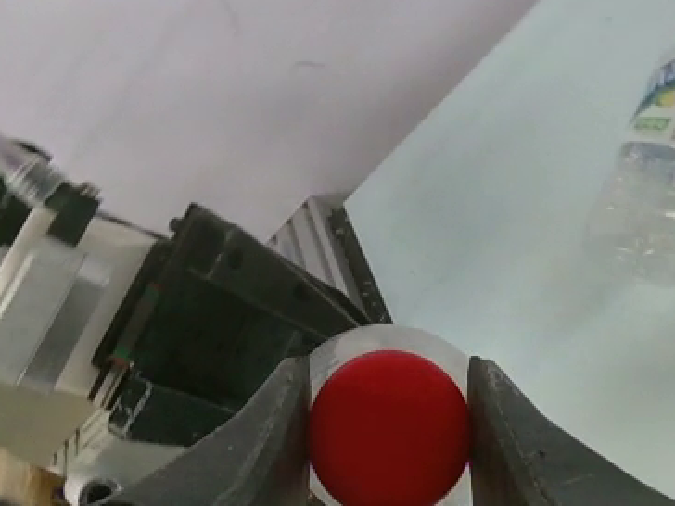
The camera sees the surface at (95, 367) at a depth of 25.9 centimeters.
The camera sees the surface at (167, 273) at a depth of 25.8 centimeters.
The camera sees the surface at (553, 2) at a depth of 72.5 centimeters.
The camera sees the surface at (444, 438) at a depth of 12.6 centimeters.
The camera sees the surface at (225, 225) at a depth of 26.3 centimeters.
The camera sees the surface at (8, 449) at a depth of 98.9 centimeters.
